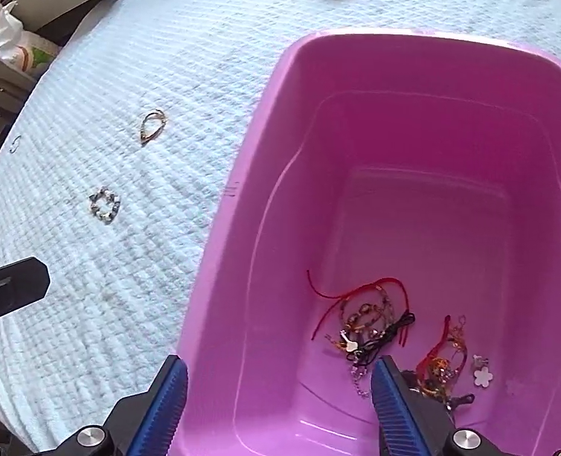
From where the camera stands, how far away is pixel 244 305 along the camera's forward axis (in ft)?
0.84

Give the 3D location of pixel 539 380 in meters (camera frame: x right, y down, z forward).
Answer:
(0.193, 0.105, 0.207)

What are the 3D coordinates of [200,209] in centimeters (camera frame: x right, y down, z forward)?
(-10.5, -2.6, 48.1)

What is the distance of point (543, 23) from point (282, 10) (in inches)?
18.77

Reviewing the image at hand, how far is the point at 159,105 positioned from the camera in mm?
611

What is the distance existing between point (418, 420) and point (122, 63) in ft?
2.87

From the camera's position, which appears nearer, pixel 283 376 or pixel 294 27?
pixel 283 376

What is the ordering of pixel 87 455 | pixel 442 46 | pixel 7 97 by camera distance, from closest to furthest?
pixel 87 455 < pixel 442 46 < pixel 7 97

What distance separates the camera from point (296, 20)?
1.955ft

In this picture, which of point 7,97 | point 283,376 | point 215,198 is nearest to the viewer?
point 283,376

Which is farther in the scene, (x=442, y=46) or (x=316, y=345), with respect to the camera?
(x=316, y=345)

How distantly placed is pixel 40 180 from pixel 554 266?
2.797ft

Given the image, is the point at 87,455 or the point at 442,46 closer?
the point at 87,455

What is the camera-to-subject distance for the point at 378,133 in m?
0.37

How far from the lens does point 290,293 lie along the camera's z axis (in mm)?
331

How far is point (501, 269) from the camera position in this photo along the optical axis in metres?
0.34

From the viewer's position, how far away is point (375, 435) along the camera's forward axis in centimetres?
30.8

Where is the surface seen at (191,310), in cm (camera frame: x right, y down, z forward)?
(-5.5, 5.0, 21.8)

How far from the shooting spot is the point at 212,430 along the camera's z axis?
0.698ft

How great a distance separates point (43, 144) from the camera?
72.3 cm

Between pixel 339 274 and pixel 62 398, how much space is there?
0.43m

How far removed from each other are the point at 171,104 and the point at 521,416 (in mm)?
644

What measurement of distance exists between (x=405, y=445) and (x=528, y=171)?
1.099ft
